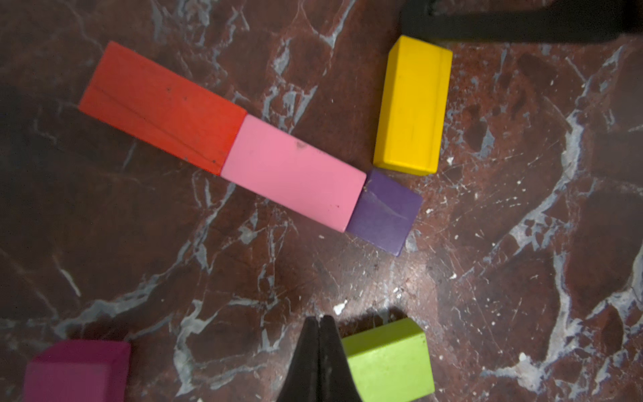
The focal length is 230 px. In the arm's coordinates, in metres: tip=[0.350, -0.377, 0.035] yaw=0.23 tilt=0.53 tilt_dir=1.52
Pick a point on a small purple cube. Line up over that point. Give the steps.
Small purple cube: at (387, 208)
Going straight down, the gripper lands at: (313, 306)
Error right in the picture ≈ 0.035 m
Error up in the picture ≈ 0.047 m
Picture right, in the arm's axes = (cos(yaw), sin(yaw)) = (cos(0.23), sin(0.23)) = (0.974, 0.228)
Picture up, in the arm's axes = (-sin(yaw), cos(yaw)) = (-0.228, 0.974)
Move = error right × picture right + error up × picture up = 0.035 × (0.974, 0.228) + 0.047 × (-0.228, 0.974) = (0.023, 0.054) m
Target = tip + move = (0.350, -0.377) + (0.023, 0.054) = (0.373, -0.323) m
Length of the move = √(0.023² + 0.054²) = 0.059 m
Lined up before the move (within 0.02 m)? 0.059 ≥ 0.02, so no
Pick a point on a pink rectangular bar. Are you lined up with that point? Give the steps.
Pink rectangular bar: at (273, 163)
Going straight down, the gripper lands at: (313, 306)
Error right in the picture ≈ -0.019 m
Error up in the picture ≈ 0.066 m
Picture right, in the arm's axes = (cos(yaw), sin(yaw)) = (cos(0.23), sin(0.23)) = (0.974, 0.228)
Picture up, in the arm's axes = (-sin(yaw), cos(yaw)) = (-0.228, 0.974)
Move = error right × picture right + error up × picture up = -0.019 × (0.974, 0.228) + 0.066 × (-0.228, 0.974) = (-0.034, 0.060) m
Target = tip + move = (0.350, -0.377) + (-0.034, 0.060) = (0.316, -0.317) m
Length of the move = √((-0.034)² + 0.060²) = 0.069 m
Lined up (within 0.02 m)? 0.069 ≥ 0.02, so no
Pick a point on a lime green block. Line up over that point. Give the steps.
Lime green block: at (387, 352)
Going straight down, the gripper lands at: (313, 306)
Error right in the picture ≈ 0.034 m
Error up in the picture ≈ -0.017 m
Picture right, in the arm's axes = (cos(yaw), sin(yaw)) = (cos(0.23), sin(0.23)) = (0.974, 0.228)
Picture up, in the arm's axes = (-sin(yaw), cos(yaw)) = (-0.228, 0.974)
Move = error right × picture right + error up × picture up = 0.034 × (0.974, 0.228) + (-0.017) × (-0.228, 0.974) = (0.037, -0.009) m
Target = tip + move = (0.350, -0.377) + (0.037, -0.009) = (0.387, -0.386) m
Length of the move = √(0.037² + (-0.009)²) = 0.038 m
Lined up before the move (within 0.02 m)? 0.038 ≥ 0.02, so no
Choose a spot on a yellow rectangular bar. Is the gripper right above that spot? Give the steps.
Yellow rectangular bar: at (418, 67)
Going straight down, the gripper lands at: (313, 306)
Error right in the picture ≈ 0.052 m
Error up in the picture ≈ 0.112 m
Picture right, in the arm's axes = (cos(yaw), sin(yaw)) = (cos(0.23), sin(0.23)) = (0.974, 0.228)
Picture up, in the arm's axes = (-sin(yaw), cos(yaw)) = (-0.228, 0.974)
Move = error right × picture right + error up × picture up = 0.052 × (0.974, 0.228) + 0.112 × (-0.228, 0.974) = (0.025, 0.121) m
Target = tip + move = (0.350, -0.377) + (0.025, 0.121) = (0.375, -0.256) m
Length of the move = √(0.025² + 0.121²) = 0.124 m
Lined up (within 0.02 m)? 0.124 ≥ 0.02, so no
